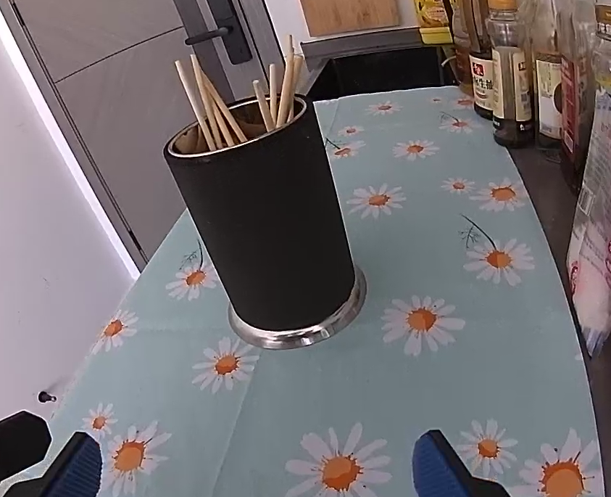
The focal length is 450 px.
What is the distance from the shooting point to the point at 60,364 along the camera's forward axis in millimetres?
1520

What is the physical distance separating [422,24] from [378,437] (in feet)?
3.619

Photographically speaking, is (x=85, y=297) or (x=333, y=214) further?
(x=85, y=297)

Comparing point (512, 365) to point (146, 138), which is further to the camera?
point (146, 138)

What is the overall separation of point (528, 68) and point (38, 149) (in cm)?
165.3

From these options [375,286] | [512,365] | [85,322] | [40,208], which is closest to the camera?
[512,365]

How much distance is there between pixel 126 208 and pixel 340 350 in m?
1.645

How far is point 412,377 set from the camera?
0.287 meters

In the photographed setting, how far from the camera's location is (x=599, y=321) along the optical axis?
259mm

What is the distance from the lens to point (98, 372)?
0.362m

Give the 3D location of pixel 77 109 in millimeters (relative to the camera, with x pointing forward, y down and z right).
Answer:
(1485, -561, -842)

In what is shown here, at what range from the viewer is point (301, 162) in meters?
0.277

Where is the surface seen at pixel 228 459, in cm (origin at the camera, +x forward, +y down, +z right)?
(26.5, 13.7, -4.9)

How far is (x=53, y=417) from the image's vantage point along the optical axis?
0.329m

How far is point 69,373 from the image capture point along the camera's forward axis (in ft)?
5.125

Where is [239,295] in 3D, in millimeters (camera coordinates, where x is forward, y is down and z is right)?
(331, 35, -49)

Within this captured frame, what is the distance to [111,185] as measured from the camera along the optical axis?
5.547 feet

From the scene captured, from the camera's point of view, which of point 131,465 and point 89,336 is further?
point 89,336

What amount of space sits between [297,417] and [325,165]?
0.171 metres

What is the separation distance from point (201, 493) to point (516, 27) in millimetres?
559

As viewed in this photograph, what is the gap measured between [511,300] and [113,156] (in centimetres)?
161.8

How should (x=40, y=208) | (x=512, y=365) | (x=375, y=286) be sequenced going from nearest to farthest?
(x=512, y=365), (x=375, y=286), (x=40, y=208)

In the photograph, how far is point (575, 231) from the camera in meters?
0.305
